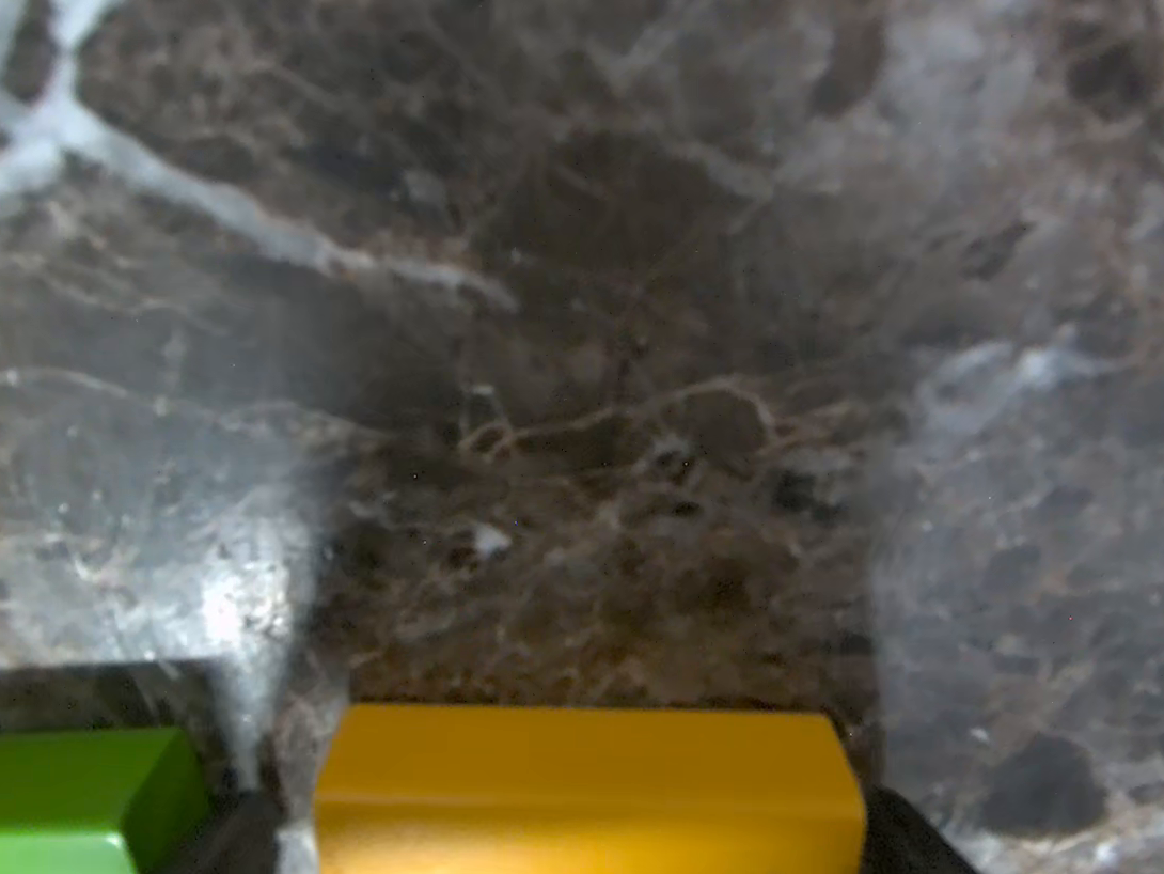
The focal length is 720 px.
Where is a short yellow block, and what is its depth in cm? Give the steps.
Location: (580, 851)
Edge pixels: (315, 842), (862, 858)
Size in pixels = sqrt((862 - 315)^2 + (858 - 842)^2) = 547 px
True size ≈ 6.0 cm
Depth = focal length * true size / size in pixels = 720 * 6.0 / 547 = 7.9 cm
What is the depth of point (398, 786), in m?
0.080
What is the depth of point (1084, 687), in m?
0.088
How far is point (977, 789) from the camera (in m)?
0.094
